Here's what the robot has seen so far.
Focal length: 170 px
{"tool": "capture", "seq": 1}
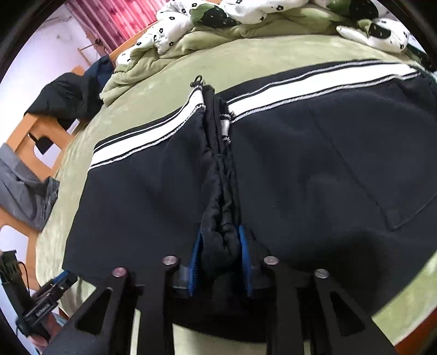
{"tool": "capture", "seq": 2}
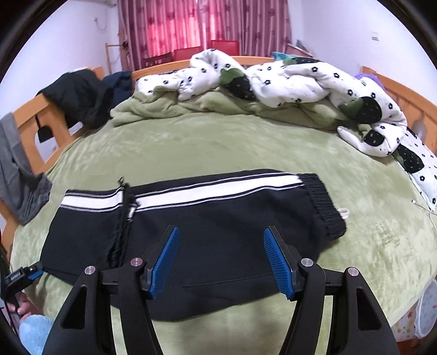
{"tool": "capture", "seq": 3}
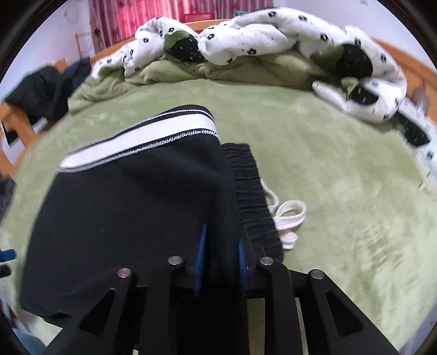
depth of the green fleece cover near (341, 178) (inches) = 8.2
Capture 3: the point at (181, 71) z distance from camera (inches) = 19.7
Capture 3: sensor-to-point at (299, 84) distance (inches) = 16.8
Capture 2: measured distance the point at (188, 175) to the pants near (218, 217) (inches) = 6.7
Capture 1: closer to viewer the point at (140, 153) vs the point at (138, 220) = point at (138, 220)
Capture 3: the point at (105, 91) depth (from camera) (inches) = 20.3
